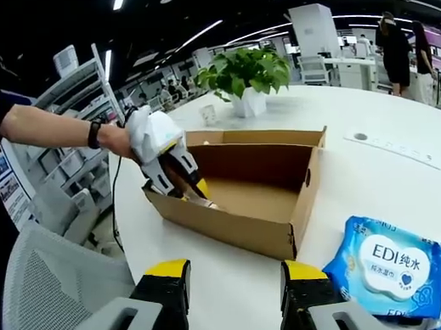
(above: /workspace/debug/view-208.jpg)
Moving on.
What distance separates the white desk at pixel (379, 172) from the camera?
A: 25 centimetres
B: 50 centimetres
A
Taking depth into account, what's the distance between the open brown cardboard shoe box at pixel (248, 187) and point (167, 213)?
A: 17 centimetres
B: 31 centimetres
A
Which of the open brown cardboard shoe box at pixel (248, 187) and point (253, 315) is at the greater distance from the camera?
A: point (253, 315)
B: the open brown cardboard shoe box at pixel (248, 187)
B
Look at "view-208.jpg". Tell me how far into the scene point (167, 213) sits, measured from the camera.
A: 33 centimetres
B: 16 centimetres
A
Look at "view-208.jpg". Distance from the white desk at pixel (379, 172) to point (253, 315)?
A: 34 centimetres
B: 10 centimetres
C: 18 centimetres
A
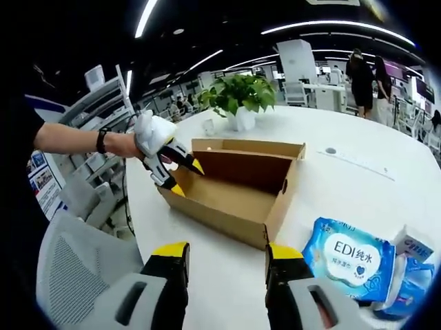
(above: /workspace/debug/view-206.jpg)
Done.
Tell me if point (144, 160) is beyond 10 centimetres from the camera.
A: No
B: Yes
B
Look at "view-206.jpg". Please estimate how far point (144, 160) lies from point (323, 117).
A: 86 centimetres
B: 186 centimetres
A
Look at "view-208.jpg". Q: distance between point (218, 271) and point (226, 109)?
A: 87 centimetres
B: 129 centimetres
A
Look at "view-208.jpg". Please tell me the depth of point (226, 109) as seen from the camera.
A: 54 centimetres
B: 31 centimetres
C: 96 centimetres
C
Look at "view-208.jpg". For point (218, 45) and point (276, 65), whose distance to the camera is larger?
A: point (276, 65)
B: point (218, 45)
B
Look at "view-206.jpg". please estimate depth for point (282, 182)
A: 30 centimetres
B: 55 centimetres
A
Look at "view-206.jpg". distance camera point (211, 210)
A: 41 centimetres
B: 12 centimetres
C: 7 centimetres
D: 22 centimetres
D
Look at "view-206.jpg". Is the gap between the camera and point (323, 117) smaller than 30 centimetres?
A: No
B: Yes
A
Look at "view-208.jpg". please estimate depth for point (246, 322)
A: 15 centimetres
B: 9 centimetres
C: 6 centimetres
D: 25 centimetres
A
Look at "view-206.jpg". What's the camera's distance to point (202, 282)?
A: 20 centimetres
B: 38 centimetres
A
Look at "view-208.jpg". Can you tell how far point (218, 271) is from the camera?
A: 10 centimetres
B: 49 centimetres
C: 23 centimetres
C
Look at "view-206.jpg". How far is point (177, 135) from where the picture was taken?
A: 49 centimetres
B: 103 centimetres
B
